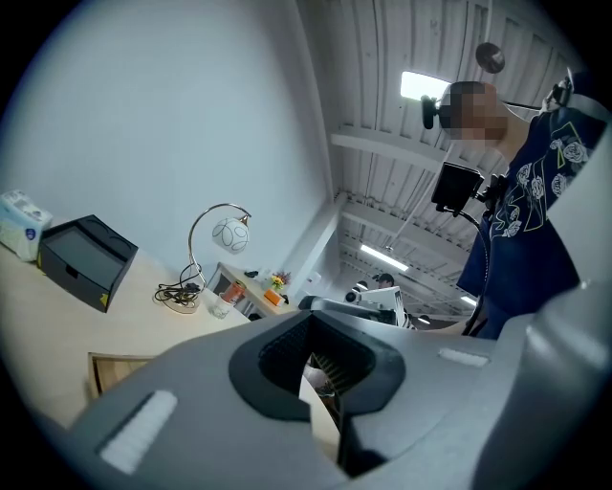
**What's the depth to the point at (313,119)? Give it in centimeters. Roughly is fine.**
145 cm.

**the depth at the point at (377,306)? Give it in centimeters. Roughly is fine.**
20 cm.

**Of the point at (442,246) and the point at (260,245), which sits deeper in the scene?**
The point at (442,246).

